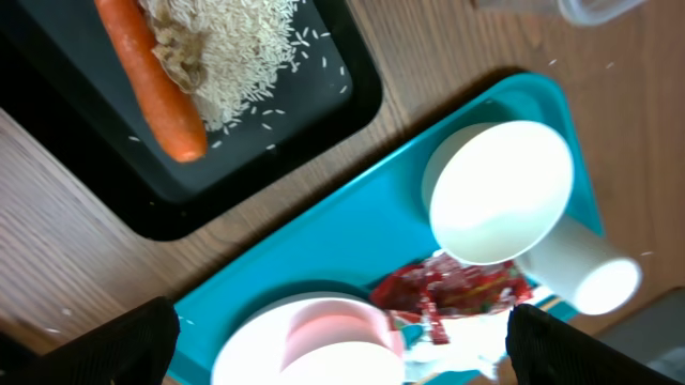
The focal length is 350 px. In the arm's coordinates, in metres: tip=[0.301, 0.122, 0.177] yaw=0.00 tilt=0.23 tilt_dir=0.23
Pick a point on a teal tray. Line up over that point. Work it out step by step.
Teal tray: at (360, 234)
Where the gripper would land: (289, 144)
Error right in the picture ≈ 0.059 m
Error up in the picture ≈ -0.088 m
Picture right, in the arm's axes = (cos(yaw), sin(yaw)) = (cos(0.00), sin(0.00)) = (1.000, 0.000)
Picture up, in the arm's axes = (-sin(yaw), cos(yaw)) = (0.000, 1.000)
Move = error right × picture right + error up × picture up = 0.059 × (1.000, 0.000) + (-0.088) × (0.000, 1.000) = (0.059, -0.088) m
Goal = tip + move = (0.301, 0.122) + (0.059, -0.088) = (0.360, 0.034) m
Distance to move = √(0.059² + (-0.088)²) = 0.106 m
Lined up before moving (within 0.02 m)? 0.106 ≥ 0.02, so no
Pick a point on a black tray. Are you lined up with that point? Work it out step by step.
Black tray: at (67, 99)
Where the gripper would land: (289, 144)
Error right in the picture ≈ -0.138 m
Error up in the picture ≈ 0.035 m
Picture right, in the arm's axes = (cos(yaw), sin(yaw)) = (cos(0.00), sin(0.00)) = (1.000, 0.000)
Picture up, in the arm's axes = (-sin(yaw), cos(yaw)) = (0.000, 1.000)
Move = error right × picture right + error up × picture up = -0.138 × (1.000, 0.000) + 0.035 × (0.000, 1.000) = (-0.138, 0.035) m
Goal = tip + move = (0.301, 0.122) + (-0.138, 0.035) = (0.163, 0.157) m
Distance to move = √((-0.138)² + 0.035²) = 0.142 m
Lined up (within 0.02 m)? 0.142 ≥ 0.02, so no
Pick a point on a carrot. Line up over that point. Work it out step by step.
Carrot: at (169, 112)
Where the gripper would land: (289, 144)
Error right in the picture ≈ -0.072 m
Error up in the picture ≈ 0.030 m
Picture right, in the arm's axes = (cos(yaw), sin(yaw)) = (cos(0.00), sin(0.00)) = (1.000, 0.000)
Picture up, in the arm's axes = (-sin(yaw), cos(yaw)) = (0.000, 1.000)
Move = error right × picture right + error up × picture up = -0.072 × (1.000, 0.000) + 0.030 × (0.000, 1.000) = (-0.072, 0.030) m
Goal = tip + move = (0.301, 0.122) + (-0.072, 0.030) = (0.229, 0.152) m
Distance to move = √((-0.072)² + 0.030²) = 0.078 m
Lined up before moving (within 0.02 m)? 0.078 ≥ 0.02, so no
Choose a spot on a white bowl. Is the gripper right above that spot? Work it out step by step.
White bowl: at (498, 175)
Where the gripper would land: (289, 144)
Error right in the picture ≈ 0.171 m
Error up in the picture ≈ -0.032 m
Picture right, in the arm's axes = (cos(yaw), sin(yaw)) = (cos(0.00), sin(0.00)) = (1.000, 0.000)
Picture up, in the arm's axes = (-sin(yaw), cos(yaw)) = (0.000, 1.000)
Move = error right × picture right + error up × picture up = 0.171 × (1.000, 0.000) + (-0.032) × (0.000, 1.000) = (0.171, -0.032) m
Goal = tip + move = (0.301, 0.122) + (0.171, -0.032) = (0.472, 0.090) m
Distance to move = √(0.171² + (-0.032)²) = 0.174 m
Lined up (within 0.02 m)? 0.174 ≥ 0.02, so no
